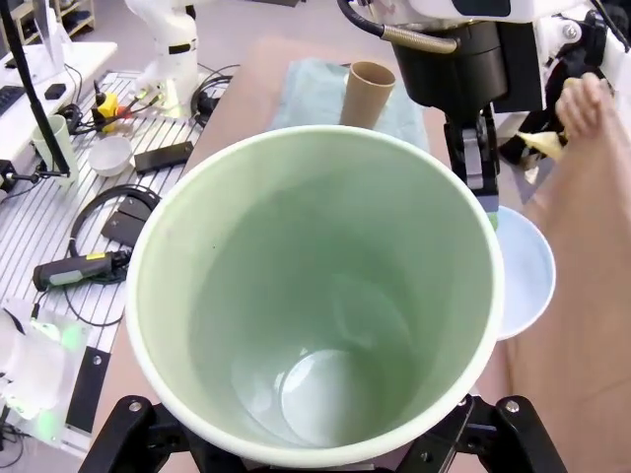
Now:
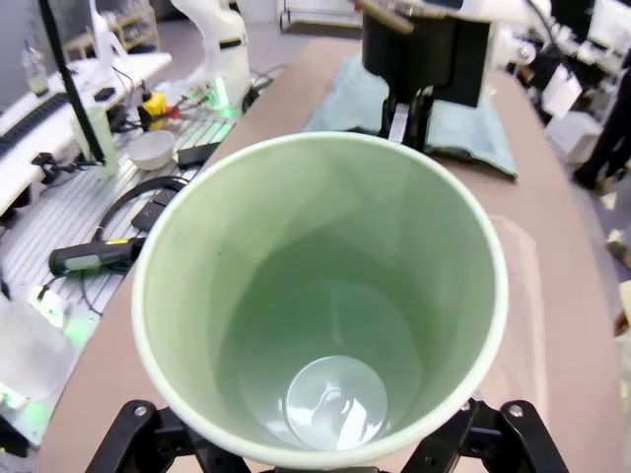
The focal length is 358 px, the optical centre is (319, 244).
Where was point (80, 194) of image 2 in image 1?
[43, 202]
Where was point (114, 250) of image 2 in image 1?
[94, 264]
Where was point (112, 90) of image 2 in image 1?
[63, 86]
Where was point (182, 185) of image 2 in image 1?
[143, 192]
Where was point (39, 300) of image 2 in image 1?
[35, 317]
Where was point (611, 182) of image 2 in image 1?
[535, 159]
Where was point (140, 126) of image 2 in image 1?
[94, 128]
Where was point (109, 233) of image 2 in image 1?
[81, 243]
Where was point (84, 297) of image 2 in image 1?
[70, 308]
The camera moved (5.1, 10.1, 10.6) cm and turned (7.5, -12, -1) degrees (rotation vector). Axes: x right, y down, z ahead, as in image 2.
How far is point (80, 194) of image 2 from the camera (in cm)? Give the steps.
Match in image 1: (43, 202)
Lens distortion: too large to triangulate
Depth by eye ~ 68.3 cm
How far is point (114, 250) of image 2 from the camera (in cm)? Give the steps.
Match in image 1: (94, 264)
Lens distortion: too large to triangulate
Depth by eye ~ 52.7 cm
